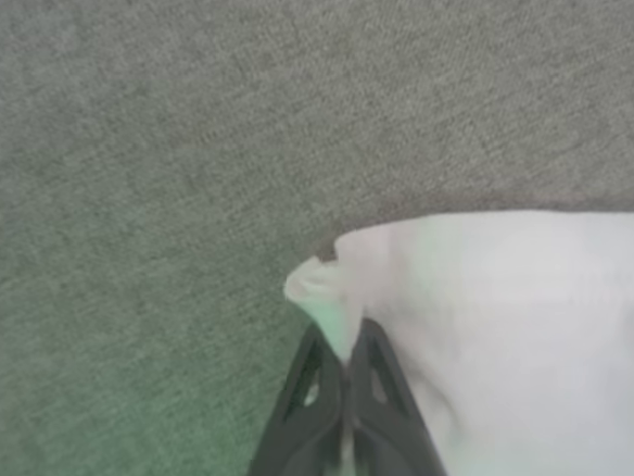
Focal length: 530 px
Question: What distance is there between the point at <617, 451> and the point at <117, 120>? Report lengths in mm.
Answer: 131mm

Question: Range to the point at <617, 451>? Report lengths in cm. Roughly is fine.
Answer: 10cm

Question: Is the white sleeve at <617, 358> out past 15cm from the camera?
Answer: No

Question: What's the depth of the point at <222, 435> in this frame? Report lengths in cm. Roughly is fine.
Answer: 12cm

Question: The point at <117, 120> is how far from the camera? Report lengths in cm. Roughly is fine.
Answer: 13cm

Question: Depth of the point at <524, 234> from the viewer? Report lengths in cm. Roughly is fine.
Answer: 11cm

